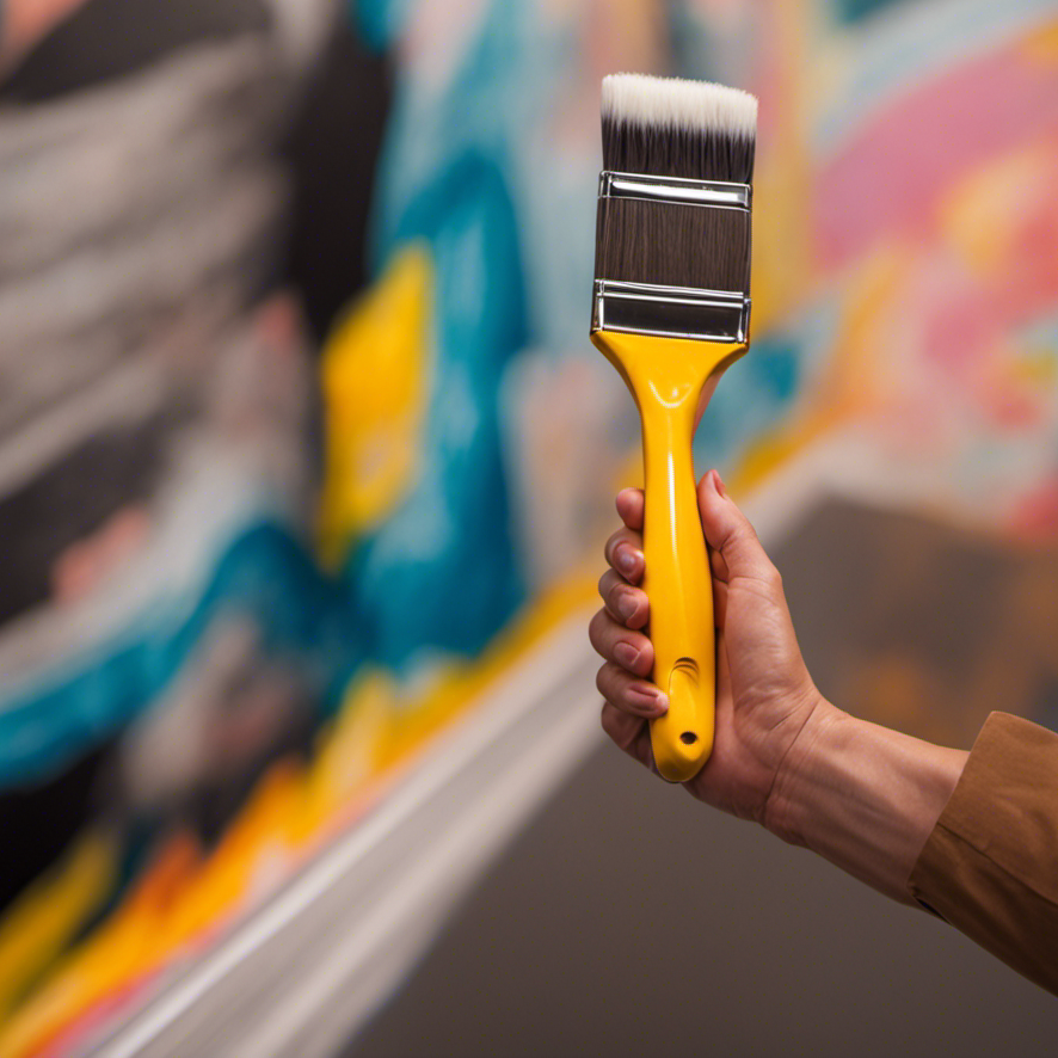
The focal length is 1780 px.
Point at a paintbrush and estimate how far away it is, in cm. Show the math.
Location: (675, 348)
Endpoints: (670, 79), (680, 779)
Size in the image = √((680 - 670)² + (779 - 79)²) = 700 px
Actual size ≈ 22.3 cm
Distance from the camera = focal length × actual size / size in the image = 1780 × 22.3 / 700 = 56.7 cm
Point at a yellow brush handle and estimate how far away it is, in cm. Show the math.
Location: (674, 537)
Endpoints: (662, 339), (688, 775)
Size in the image = √((688 - 662)² + (775 - 339)²) = 437 px
Actual size ≈ 13.3 cm
Distance from the camera = focal length × actual size / size in the image = 1780 × 13.3 / 437 = 54.2 cm
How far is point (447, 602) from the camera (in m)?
0.74
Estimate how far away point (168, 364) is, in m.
0.57
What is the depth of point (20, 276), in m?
0.52
